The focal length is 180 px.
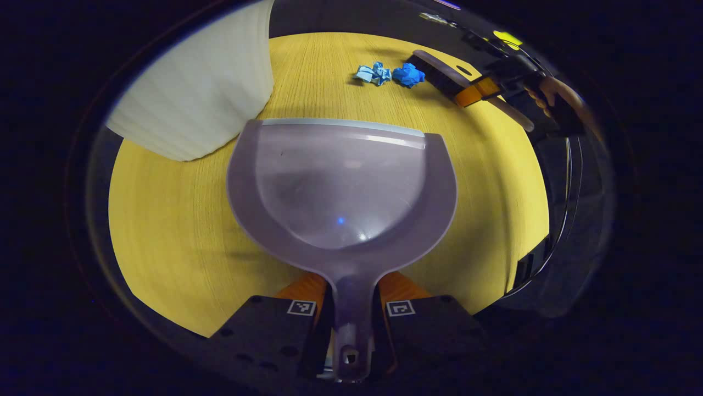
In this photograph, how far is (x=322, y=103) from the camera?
0.173 meters

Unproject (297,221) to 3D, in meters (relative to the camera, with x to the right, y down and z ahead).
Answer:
(-0.047, 0.020, 0.148)

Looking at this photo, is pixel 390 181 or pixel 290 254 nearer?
pixel 290 254

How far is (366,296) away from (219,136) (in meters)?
0.200

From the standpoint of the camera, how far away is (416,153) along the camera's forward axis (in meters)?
0.170

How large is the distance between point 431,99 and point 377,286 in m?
0.283

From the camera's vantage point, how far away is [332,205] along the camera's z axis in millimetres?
155

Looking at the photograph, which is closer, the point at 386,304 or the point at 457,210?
the point at 386,304

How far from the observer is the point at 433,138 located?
6.49 inches

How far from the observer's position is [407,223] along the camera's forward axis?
156mm

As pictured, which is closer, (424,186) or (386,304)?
(386,304)

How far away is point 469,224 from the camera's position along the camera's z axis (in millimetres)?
184

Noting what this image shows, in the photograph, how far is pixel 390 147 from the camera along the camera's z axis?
0.545 ft

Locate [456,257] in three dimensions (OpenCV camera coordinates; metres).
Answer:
(0.127, 0.077, 0.174)

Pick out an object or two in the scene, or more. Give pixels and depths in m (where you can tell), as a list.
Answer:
- white garbage bin [197,88]
- dustpan [340,186]: 0.158 m
- broom [439,72]
- tabletop [165,220]

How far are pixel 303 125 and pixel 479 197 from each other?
0.237 metres

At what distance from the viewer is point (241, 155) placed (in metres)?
0.126

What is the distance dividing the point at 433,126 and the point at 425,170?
8.6 centimetres
